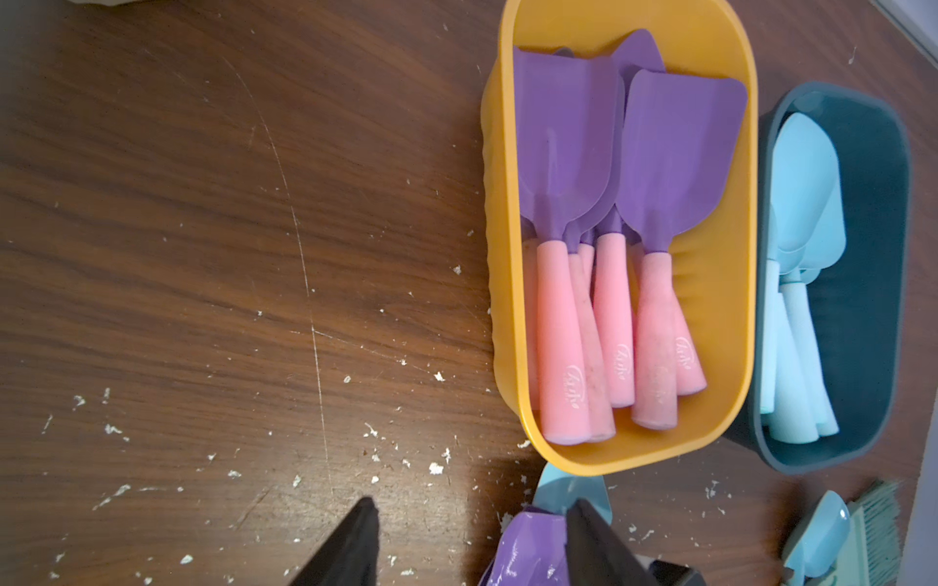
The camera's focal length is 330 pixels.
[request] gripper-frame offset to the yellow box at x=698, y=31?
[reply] 13.8 cm to the right, then 13.7 cm up, then 18.3 cm forward
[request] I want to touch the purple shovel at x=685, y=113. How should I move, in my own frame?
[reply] 13.7 cm to the right, then 9.7 cm up, then 17.5 cm forward
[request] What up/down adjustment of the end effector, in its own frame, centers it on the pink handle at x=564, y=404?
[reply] 3.7 cm down
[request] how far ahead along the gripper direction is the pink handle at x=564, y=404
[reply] 7.5 cm
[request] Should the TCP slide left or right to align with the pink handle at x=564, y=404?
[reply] right
